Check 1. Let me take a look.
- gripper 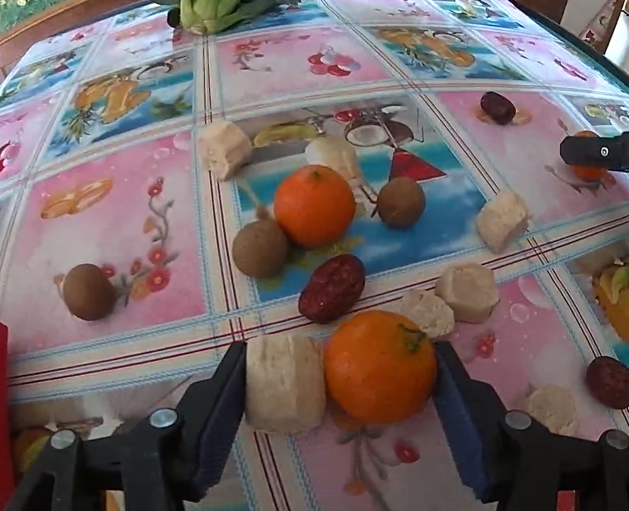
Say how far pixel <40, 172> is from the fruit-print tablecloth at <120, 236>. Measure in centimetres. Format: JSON {"result_cm": 11.2}
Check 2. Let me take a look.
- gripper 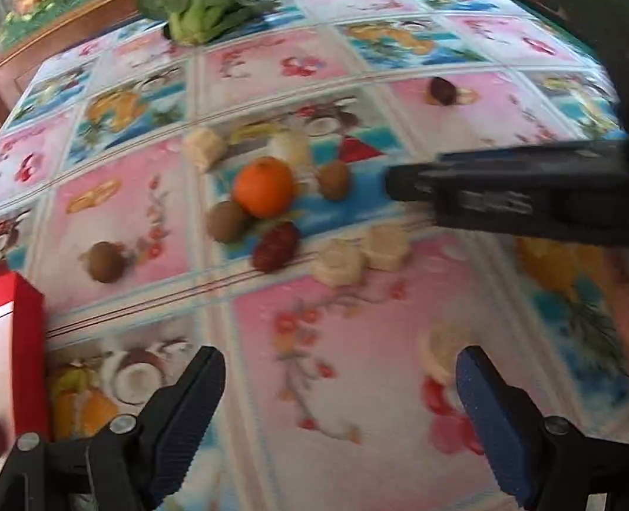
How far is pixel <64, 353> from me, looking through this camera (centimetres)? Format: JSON {"result_cm": 16.8}
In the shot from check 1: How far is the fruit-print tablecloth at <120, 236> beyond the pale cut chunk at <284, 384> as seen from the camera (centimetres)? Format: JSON {"result_cm": 6.5}
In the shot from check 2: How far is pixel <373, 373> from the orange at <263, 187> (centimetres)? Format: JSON {"result_cm": 10.5}
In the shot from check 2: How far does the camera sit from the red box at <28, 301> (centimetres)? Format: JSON {"result_cm": 15.7}
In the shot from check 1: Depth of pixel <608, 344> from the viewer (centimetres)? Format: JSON {"result_cm": 12.2}
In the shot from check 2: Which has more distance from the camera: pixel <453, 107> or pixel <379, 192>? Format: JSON {"result": "pixel <453, 107>"}
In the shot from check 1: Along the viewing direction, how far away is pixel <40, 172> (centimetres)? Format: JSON {"result_cm": 19.5}
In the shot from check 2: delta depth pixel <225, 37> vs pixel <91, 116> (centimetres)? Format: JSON {"result_cm": 5.4}
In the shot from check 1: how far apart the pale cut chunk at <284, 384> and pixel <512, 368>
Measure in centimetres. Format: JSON {"result_cm": 8.9}
